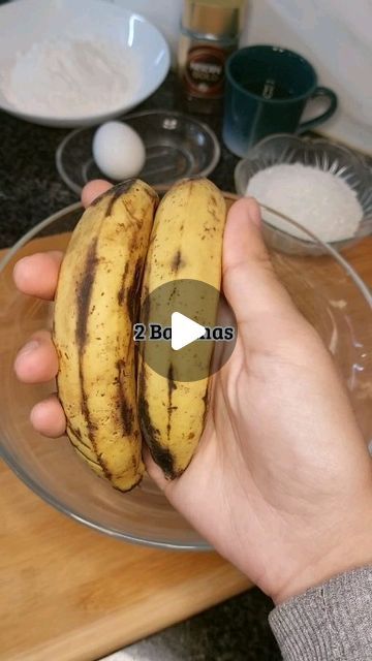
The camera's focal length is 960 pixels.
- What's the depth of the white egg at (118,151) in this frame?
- It's about 765 mm away.
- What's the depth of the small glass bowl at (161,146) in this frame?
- It's about 822 mm away.
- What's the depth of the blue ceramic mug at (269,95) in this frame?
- It's about 814 mm away.
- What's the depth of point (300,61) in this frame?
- It's about 793 mm away.
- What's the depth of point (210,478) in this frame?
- It's about 600 mm away.
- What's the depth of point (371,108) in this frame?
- It's about 814 mm away.
